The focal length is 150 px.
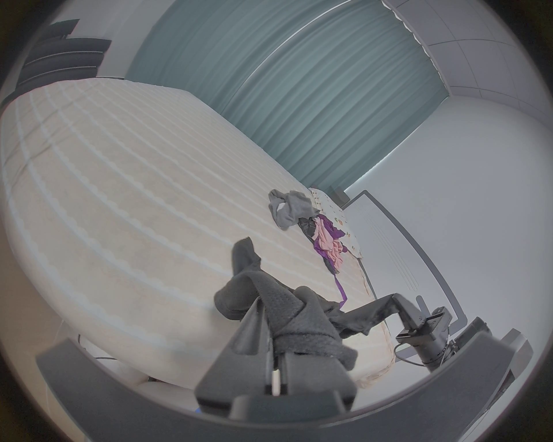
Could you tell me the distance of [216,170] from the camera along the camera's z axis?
0.491 metres

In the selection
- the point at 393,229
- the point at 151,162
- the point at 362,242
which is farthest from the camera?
the point at 362,242

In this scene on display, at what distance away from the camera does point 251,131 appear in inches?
56.61

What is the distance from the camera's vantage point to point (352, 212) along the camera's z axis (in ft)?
4.759

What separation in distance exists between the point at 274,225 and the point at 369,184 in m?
1.508

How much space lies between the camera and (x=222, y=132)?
811 millimetres

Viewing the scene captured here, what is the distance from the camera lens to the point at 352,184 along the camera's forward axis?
1.769 m

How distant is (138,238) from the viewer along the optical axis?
0.625 feet

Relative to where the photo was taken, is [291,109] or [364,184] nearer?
[291,109]

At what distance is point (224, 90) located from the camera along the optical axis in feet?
3.851

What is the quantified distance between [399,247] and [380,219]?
34.3 centimetres

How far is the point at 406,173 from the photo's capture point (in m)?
1.140

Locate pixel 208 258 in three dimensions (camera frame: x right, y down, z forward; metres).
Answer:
(-0.132, 0.073, 0.274)

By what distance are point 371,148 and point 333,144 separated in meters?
0.493

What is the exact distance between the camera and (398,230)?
942 millimetres

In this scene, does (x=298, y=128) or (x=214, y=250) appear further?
(x=298, y=128)

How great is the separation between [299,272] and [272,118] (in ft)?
5.001

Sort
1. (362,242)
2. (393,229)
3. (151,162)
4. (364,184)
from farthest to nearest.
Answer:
1. (364,184)
2. (362,242)
3. (393,229)
4. (151,162)

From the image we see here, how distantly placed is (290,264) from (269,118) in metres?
1.507

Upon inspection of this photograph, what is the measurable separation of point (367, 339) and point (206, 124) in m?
1.352

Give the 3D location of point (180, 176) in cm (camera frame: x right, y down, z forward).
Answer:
(-25.4, -11.8, 34.5)

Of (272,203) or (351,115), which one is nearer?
(272,203)

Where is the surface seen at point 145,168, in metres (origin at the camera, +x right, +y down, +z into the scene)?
(-0.309, -0.124, 0.270)
